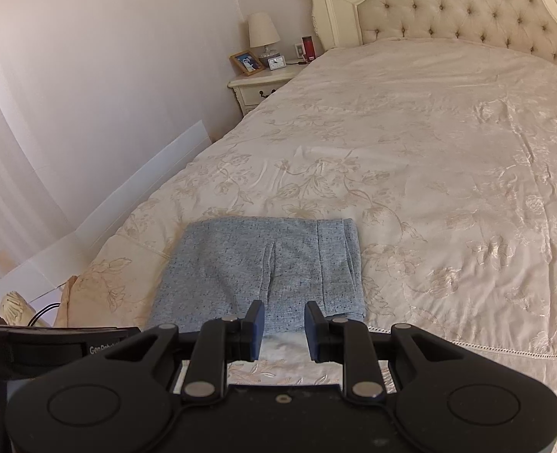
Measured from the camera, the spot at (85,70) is 90.8 centimeters away.
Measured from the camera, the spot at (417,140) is 59.9 centimeters away.
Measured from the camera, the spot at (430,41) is 111.3 centimeters away.
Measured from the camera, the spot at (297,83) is 110.8 centimeters away.
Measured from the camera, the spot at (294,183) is 57.9 centimeters away.
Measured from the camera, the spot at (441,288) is 34.0 centimeters away.
